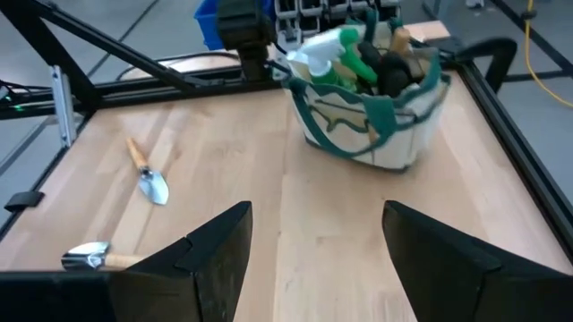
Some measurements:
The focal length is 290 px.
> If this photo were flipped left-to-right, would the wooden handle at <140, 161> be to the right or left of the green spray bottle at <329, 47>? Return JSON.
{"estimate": "right"}
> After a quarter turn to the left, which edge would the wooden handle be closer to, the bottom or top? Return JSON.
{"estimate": "bottom"}
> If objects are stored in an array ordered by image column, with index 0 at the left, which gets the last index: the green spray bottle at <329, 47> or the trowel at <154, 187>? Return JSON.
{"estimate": "the green spray bottle"}
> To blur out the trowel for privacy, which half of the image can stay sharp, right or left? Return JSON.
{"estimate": "right"}
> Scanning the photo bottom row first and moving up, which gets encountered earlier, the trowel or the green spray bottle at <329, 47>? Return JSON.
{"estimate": "the trowel"}
